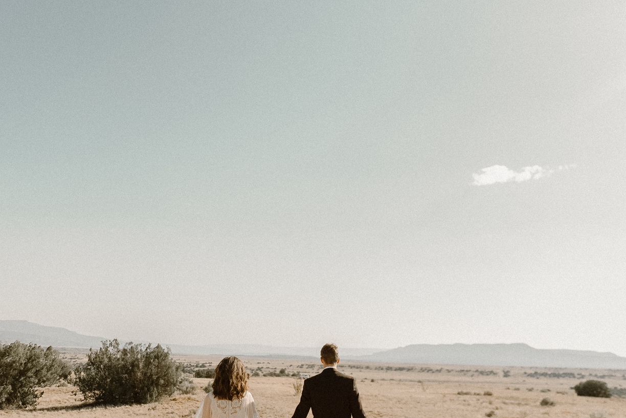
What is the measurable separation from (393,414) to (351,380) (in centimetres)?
2147

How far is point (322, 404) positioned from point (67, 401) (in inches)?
911

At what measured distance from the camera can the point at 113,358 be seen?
2212 centimetres

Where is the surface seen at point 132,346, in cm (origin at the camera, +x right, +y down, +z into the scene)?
(-1046, 798, 2289)

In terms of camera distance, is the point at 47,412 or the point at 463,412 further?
the point at 463,412

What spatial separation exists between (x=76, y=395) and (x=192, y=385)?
24.2 ft

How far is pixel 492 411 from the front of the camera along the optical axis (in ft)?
87.4

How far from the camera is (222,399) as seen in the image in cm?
514

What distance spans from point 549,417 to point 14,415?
93.4 feet

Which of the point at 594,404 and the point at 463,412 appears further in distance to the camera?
the point at 594,404

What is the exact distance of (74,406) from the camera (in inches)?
802

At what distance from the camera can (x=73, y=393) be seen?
22.2 meters

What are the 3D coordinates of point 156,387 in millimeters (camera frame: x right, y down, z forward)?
(-8852, 10054, 22397)

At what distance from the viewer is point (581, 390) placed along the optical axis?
4421 centimetres

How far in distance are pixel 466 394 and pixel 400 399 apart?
12.9 metres

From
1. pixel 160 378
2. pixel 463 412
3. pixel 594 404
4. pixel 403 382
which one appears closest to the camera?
pixel 160 378

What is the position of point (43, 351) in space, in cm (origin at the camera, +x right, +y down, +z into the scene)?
(-1478, 784, 2151)

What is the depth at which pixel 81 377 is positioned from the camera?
2198 cm

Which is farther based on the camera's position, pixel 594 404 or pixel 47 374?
pixel 594 404

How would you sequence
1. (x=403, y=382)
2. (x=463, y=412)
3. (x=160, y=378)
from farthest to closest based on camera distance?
(x=403, y=382)
(x=463, y=412)
(x=160, y=378)

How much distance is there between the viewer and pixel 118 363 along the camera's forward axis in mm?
22071

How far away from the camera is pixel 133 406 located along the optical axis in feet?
66.5

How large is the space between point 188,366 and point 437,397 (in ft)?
169
